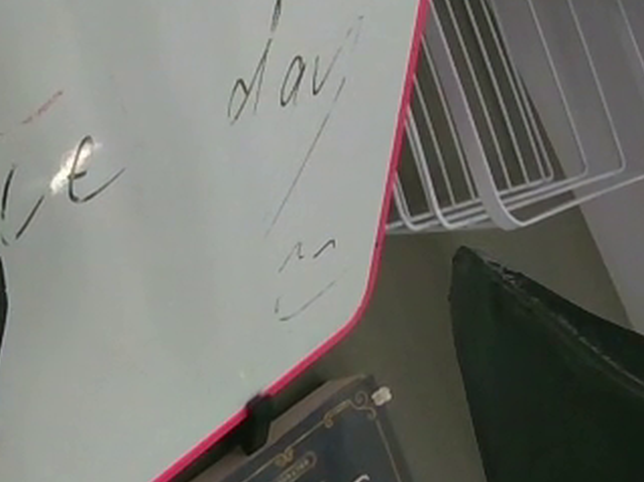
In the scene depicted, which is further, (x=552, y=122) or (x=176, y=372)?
(x=552, y=122)

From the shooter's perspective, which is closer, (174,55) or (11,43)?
(11,43)

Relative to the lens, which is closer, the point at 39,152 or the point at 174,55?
the point at 39,152

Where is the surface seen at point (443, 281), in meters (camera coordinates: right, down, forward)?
(0.081, 0.026, 0.558)

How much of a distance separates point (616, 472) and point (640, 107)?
74.1 cm

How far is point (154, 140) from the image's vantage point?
0.805ft

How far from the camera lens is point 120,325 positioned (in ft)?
0.878

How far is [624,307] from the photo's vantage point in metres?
0.792

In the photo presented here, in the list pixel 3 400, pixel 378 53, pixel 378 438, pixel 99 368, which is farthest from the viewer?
pixel 378 438

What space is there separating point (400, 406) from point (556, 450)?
0.393 meters

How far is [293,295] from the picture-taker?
370 millimetres

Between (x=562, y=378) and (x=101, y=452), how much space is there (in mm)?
224

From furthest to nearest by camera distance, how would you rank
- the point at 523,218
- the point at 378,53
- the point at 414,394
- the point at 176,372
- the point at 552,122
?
the point at 552,122, the point at 523,218, the point at 414,394, the point at 378,53, the point at 176,372

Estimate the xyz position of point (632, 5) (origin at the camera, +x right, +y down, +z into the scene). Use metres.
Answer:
(0.281, -0.216, 0.738)

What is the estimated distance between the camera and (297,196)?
13.26 inches

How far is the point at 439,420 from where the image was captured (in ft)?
1.693

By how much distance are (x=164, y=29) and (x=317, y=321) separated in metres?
0.209

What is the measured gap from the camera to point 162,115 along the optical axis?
243 millimetres

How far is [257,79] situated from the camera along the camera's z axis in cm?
27.9

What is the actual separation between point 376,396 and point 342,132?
16.5 centimetres

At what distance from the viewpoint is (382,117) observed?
37.6 cm

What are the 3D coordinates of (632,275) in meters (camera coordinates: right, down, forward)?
(0.302, 0.032, 0.823)

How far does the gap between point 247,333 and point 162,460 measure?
0.063m
